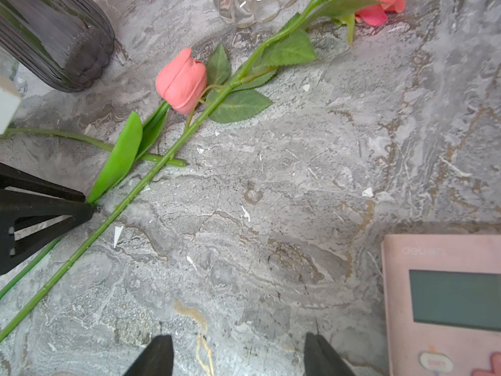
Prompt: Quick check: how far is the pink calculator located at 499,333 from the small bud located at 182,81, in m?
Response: 0.237 metres

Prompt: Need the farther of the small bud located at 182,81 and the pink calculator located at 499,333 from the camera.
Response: the small bud

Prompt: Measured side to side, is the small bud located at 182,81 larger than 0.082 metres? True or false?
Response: false

